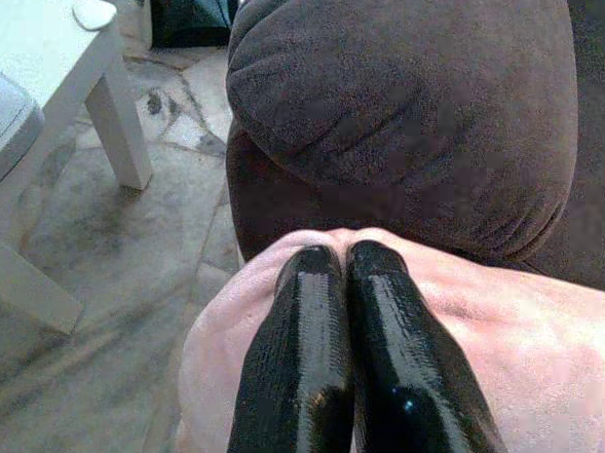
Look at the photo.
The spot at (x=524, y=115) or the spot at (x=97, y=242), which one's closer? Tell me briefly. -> Looks like the spot at (x=524, y=115).
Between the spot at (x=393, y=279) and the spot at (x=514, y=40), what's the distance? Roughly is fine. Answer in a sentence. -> That's roughly 25 centimeters.
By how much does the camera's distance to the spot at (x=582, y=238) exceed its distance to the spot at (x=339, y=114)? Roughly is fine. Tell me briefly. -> Something like 16 centimeters.
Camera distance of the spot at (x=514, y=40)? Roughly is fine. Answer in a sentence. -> It's roughly 26 centimeters from the lens.
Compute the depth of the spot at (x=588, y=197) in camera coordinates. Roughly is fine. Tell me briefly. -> 40 centimeters from the camera.
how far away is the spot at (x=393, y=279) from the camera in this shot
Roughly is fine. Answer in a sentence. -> Its depth is about 7 centimeters.
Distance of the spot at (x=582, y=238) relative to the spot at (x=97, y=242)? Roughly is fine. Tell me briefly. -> Approximately 77 centimeters.
